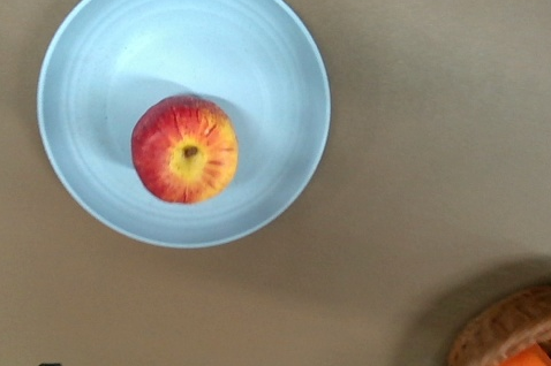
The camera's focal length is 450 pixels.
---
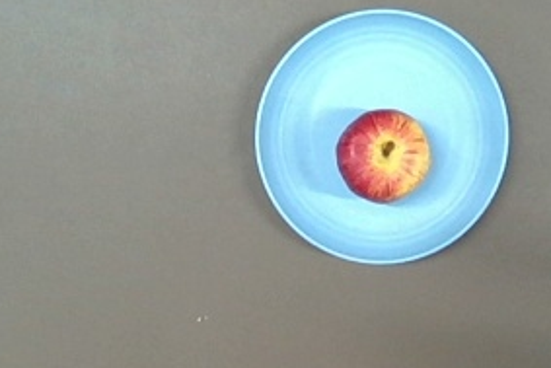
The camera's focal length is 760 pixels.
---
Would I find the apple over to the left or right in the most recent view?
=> right
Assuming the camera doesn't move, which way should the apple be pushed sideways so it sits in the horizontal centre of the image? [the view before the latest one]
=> right
